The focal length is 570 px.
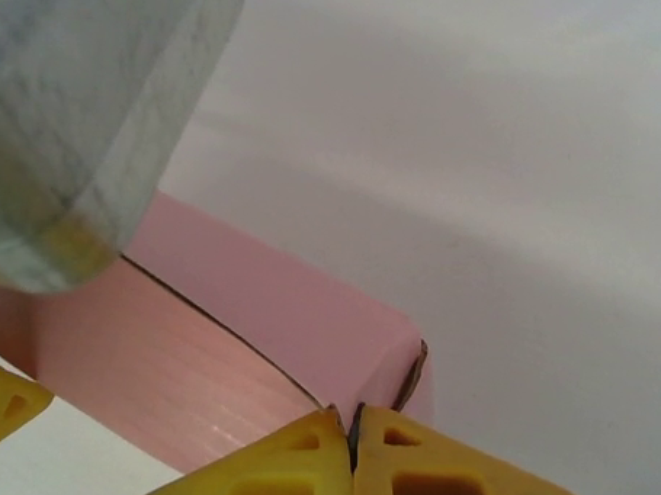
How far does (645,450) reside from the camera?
181 mm

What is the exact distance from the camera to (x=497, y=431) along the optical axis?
192 mm

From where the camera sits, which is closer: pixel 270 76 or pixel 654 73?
pixel 654 73

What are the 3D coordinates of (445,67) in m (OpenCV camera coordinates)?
(0.055, -0.086, 0.266)

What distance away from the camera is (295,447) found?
3.18 inches

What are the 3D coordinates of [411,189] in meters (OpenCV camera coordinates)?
(0.035, -0.025, 0.240)

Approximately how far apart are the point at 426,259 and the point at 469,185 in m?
0.039

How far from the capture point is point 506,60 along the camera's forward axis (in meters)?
0.261

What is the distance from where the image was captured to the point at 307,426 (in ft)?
0.281

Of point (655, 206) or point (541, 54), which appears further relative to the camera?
point (541, 54)

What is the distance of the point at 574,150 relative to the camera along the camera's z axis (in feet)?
0.767

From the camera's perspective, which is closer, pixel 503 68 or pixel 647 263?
pixel 647 263

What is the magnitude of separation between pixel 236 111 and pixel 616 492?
22.3cm

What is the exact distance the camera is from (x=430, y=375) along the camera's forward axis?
0.200 meters

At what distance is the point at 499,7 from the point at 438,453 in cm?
25.9

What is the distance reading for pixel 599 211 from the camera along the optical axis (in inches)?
8.66

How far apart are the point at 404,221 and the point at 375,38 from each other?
4.22 inches

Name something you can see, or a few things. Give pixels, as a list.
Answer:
- box [217, 331]
